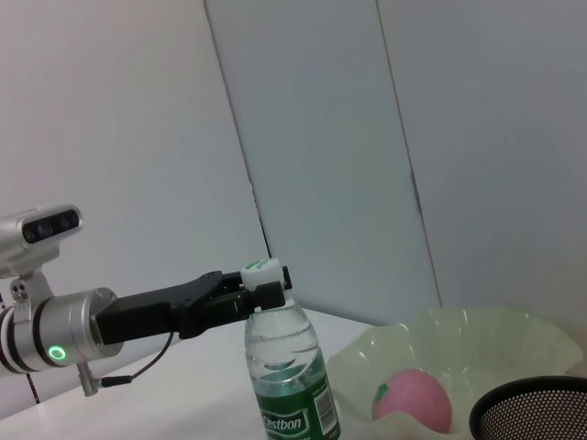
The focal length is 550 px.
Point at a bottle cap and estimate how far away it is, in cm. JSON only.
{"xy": [263, 270], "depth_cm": 42.0}
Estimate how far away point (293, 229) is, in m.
0.89
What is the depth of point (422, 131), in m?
0.58
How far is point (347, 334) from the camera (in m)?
0.73
